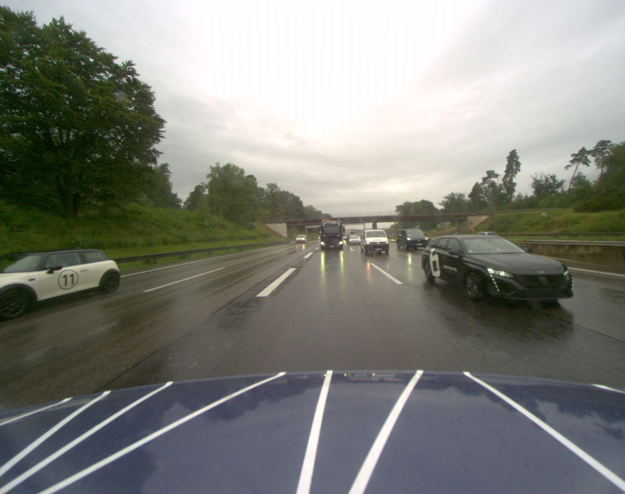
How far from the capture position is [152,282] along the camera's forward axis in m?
11.1

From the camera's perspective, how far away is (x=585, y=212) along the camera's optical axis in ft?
146

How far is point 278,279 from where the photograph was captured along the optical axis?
10.3 m

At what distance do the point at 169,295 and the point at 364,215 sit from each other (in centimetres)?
6480

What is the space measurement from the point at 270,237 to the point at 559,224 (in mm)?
52582

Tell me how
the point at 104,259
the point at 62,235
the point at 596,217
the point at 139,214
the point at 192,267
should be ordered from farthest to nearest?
the point at 596,217
the point at 139,214
the point at 62,235
the point at 192,267
the point at 104,259

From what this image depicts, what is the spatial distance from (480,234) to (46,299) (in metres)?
67.5

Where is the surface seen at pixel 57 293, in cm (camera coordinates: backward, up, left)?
(-701, -111, 617)

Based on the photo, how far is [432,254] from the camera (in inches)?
315

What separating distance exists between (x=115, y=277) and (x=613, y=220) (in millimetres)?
51464

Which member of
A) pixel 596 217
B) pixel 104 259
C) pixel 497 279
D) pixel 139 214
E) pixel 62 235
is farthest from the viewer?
pixel 596 217

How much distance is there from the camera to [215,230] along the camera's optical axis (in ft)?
117

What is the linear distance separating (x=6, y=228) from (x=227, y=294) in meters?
15.2

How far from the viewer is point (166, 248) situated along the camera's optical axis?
2288cm

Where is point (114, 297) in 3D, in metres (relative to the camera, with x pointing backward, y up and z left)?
(-8.39, -1.49, 5.80)

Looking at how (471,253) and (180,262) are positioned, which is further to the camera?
(180,262)

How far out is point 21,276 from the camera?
633cm

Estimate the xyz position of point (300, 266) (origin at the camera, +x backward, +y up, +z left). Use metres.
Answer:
(-14.58, -1.05, 0.59)

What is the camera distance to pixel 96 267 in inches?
321

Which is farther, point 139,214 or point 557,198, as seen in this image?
point 557,198

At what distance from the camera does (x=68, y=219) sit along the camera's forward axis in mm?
20875

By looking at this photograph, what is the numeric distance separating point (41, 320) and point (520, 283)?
10445 millimetres

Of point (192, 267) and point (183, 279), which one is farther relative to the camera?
point (192, 267)
